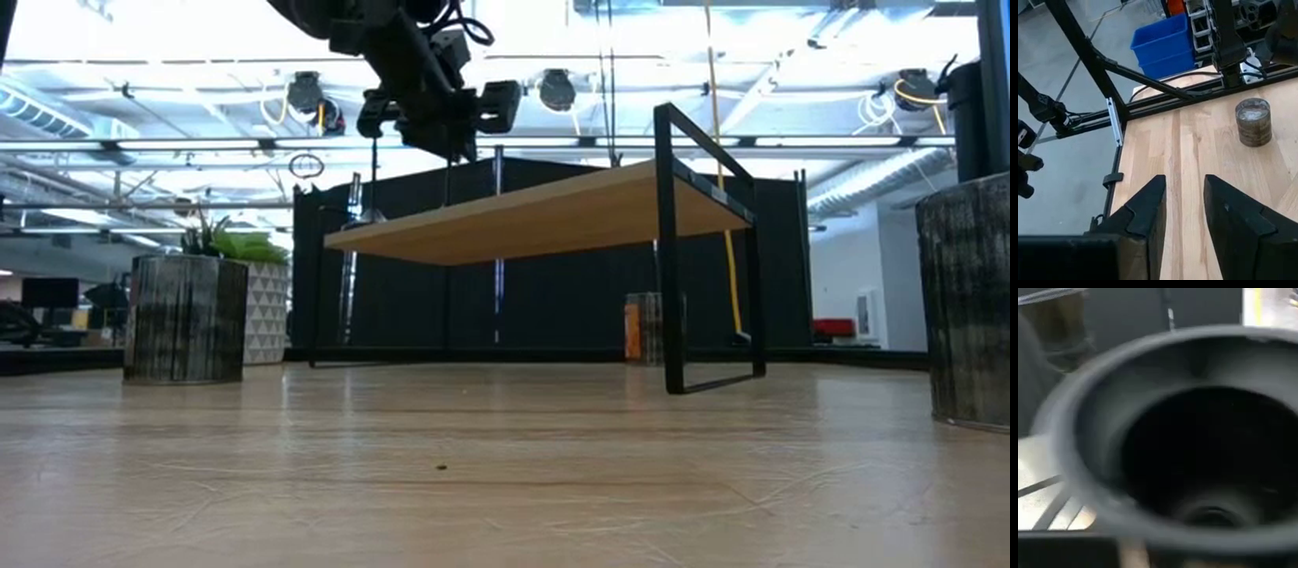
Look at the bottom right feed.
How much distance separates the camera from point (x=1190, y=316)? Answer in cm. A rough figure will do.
The camera is 222 cm from point (x=1190, y=316).
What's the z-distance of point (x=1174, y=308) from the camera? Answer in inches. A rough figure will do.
I'd say 83 in.
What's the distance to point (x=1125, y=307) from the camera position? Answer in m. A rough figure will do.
1.90 m from the camera.
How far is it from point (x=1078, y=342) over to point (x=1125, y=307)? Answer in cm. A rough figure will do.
Just about 200 cm.
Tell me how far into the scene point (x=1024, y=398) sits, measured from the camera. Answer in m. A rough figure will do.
It's 1.99 m away.
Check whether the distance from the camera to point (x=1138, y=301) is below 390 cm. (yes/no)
Yes.
